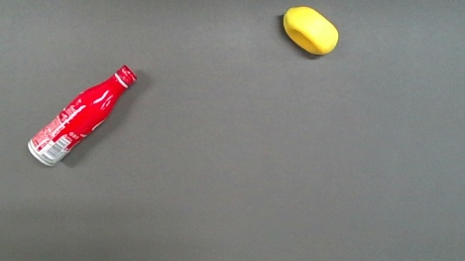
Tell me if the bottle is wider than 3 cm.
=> yes
